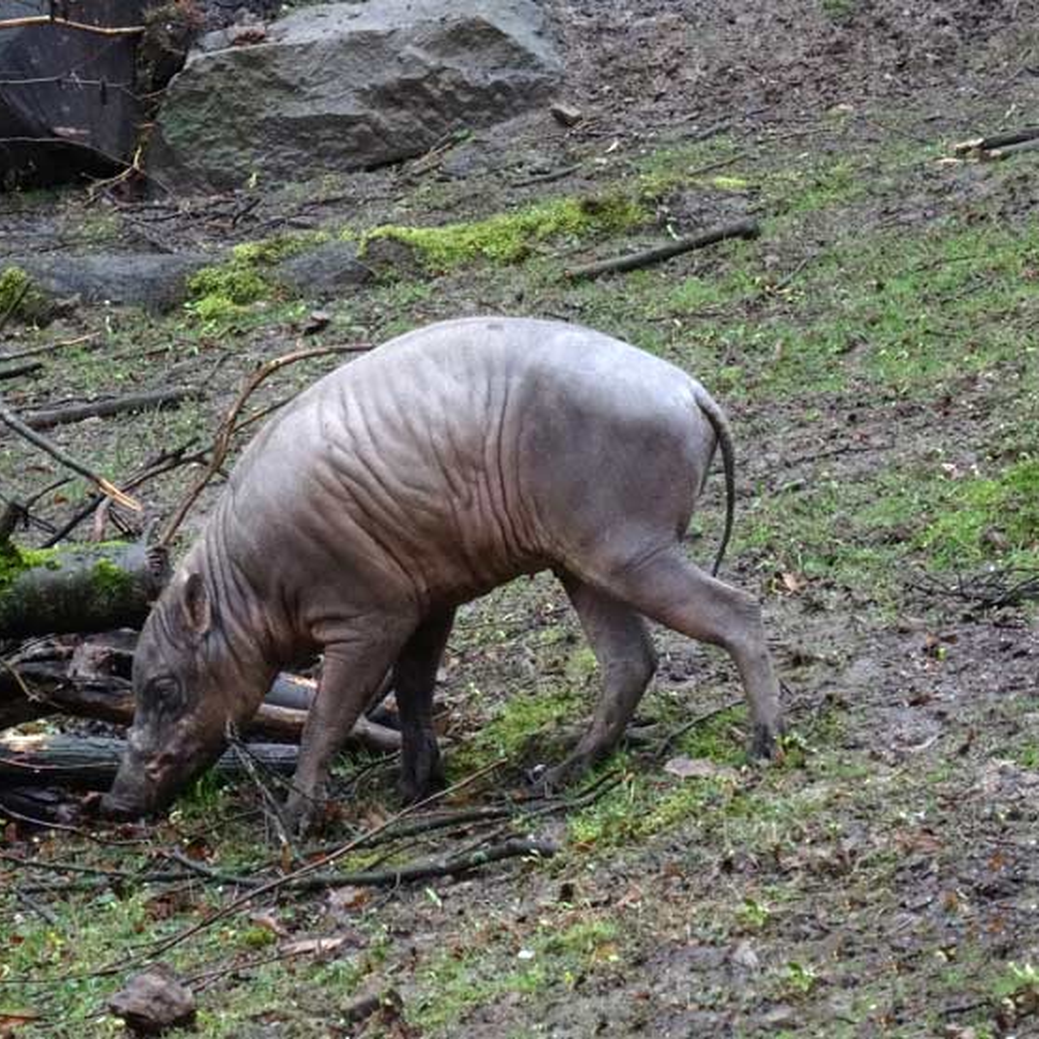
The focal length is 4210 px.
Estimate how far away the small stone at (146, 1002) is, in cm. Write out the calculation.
Edges: (131, 974), (185, 1027)
True size ≈ 18.1 cm
Apparent size = √((185 - 131)² + (1027 - 974)²) = 76 px
Distance from the camera = focal length · true size / apparent size = 4210 · 18.1 / 76 = 1002.6 cm
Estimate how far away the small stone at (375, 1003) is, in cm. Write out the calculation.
Edges: (340, 1017), (402, 999)
True size ≈ 15.0 cm
Apparent size = √((402 - 340)² + (1017 - 999)²) = 65 px
Distance from the camera = focal length · true size / apparent size = 4210 · 15.0 / 65 = 971.5 cm
